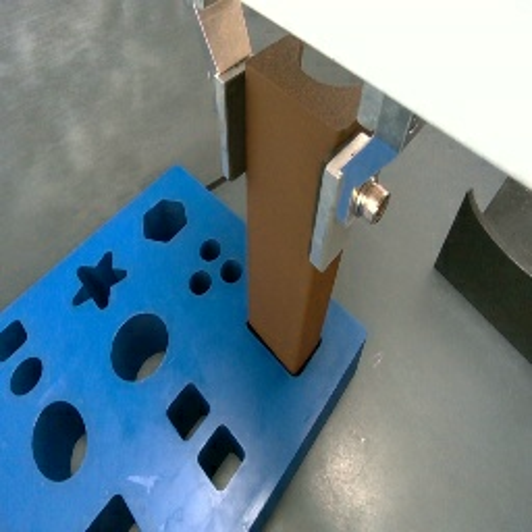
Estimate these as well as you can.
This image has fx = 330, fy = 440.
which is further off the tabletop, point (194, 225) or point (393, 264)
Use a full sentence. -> Of point (194, 225) and point (393, 264), point (194, 225) is higher.
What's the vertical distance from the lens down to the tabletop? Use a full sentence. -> The camera is 263 millimeters above the tabletop.
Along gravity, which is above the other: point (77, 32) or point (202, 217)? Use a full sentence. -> Of point (77, 32) and point (202, 217), point (77, 32) is higher.
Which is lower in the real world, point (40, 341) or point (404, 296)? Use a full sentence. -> The one that's lower is point (404, 296).
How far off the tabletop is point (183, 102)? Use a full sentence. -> Point (183, 102) is 63 millimeters above the tabletop.
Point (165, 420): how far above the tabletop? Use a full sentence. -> Measured up from the tabletop, point (165, 420) is at 50 millimeters.
